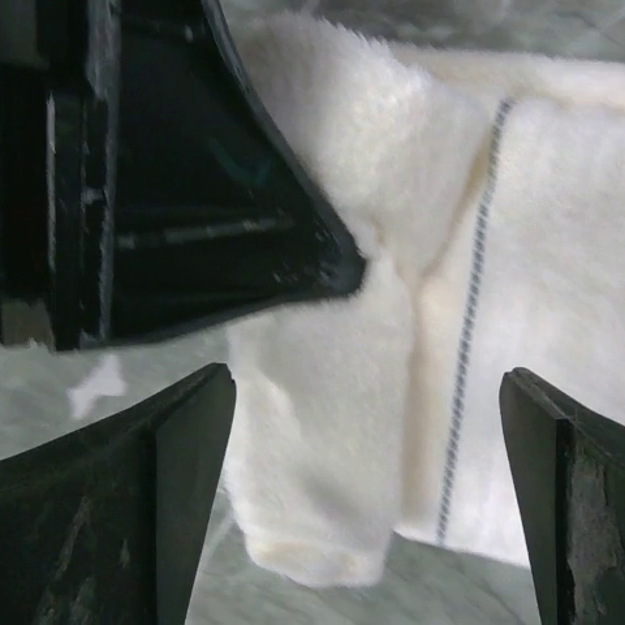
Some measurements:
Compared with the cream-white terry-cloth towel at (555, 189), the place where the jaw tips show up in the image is lower.
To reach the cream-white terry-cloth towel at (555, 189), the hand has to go right.
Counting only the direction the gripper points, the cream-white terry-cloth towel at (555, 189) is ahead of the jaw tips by 47 millimeters.
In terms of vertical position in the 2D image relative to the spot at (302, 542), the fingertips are further up.
